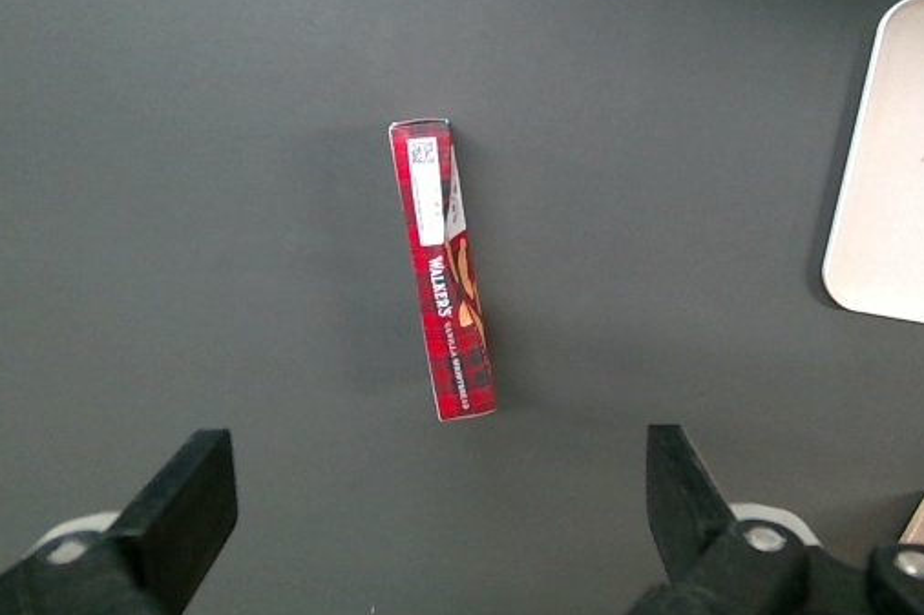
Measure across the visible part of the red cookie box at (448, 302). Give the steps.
Actual span ≈ 21.5 cm
Edges: (418, 120), (468, 417)
Apparent span = √((468 − 418)² + (417 − 120)²) = 301 px
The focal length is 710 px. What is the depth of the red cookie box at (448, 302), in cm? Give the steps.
Depth = focal length × actual span ÷ apparent span = 710 × 21.5 ÷ 301 = 50.7 cm
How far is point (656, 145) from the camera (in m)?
0.584
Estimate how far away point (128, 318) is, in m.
0.589
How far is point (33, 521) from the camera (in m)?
0.606
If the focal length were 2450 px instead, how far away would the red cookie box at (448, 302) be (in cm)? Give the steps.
Depth = focal length × actual span ÷ apparent span = 2450 × 21.5 ÷ 301 = 175.0 cm
